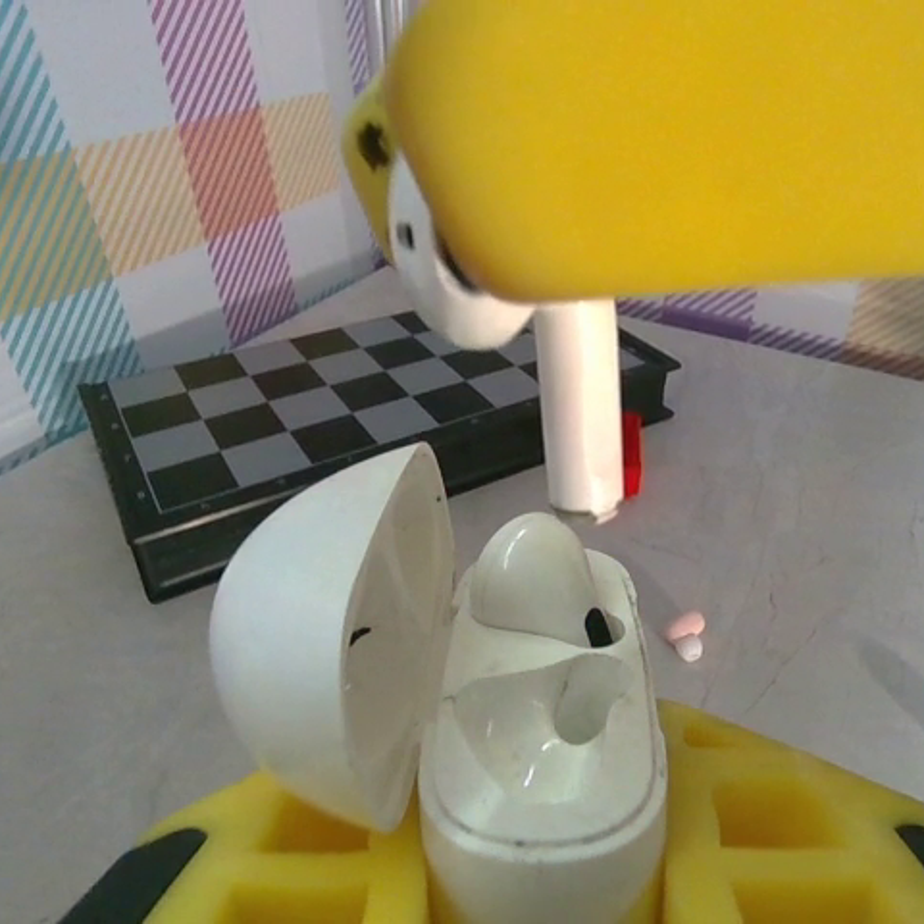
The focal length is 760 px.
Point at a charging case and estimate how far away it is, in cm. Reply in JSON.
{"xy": [362, 678], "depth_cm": 6.0}
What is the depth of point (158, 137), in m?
0.543
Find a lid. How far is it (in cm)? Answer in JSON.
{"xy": [332, 615], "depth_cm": 5.4}
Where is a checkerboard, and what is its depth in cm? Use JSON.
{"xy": [208, 441], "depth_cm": 43.5}
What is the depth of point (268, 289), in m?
0.679
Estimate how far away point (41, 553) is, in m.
0.413
